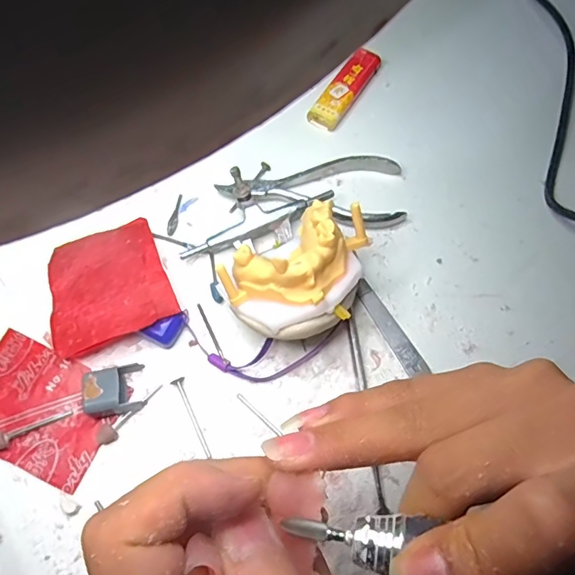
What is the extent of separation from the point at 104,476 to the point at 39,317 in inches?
3.95

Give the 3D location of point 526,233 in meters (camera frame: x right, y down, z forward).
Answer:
(0.156, -0.036, 0.314)

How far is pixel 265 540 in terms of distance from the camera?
136mm

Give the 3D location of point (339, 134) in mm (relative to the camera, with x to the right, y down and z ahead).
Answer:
(38, -111, 348)

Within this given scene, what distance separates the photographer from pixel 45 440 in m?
0.25

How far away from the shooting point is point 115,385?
250 millimetres

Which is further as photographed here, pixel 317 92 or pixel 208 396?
pixel 317 92

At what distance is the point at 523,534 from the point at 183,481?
82 millimetres

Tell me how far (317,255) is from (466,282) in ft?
0.39

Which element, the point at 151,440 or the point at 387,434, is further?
the point at 151,440

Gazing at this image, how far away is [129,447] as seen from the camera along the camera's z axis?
0.25m

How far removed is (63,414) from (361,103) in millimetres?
288

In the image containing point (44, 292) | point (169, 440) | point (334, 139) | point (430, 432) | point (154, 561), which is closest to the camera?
point (154, 561)

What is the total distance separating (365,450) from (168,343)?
0.15 m

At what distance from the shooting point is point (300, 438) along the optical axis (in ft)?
0.51

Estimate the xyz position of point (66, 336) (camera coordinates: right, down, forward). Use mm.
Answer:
(-121, 27, 263)

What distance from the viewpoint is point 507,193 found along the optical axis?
0.33 metres

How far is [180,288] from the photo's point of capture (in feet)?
0.95

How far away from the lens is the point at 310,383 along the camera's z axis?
10.54 inches

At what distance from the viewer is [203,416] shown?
0.26 metres

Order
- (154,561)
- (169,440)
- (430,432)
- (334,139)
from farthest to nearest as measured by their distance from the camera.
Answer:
1. (334,139)
2. (169,440)
3. (430,432)
4. (154,561)

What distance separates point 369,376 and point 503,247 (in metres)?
0.13

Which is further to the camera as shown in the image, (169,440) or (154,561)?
(169,440)
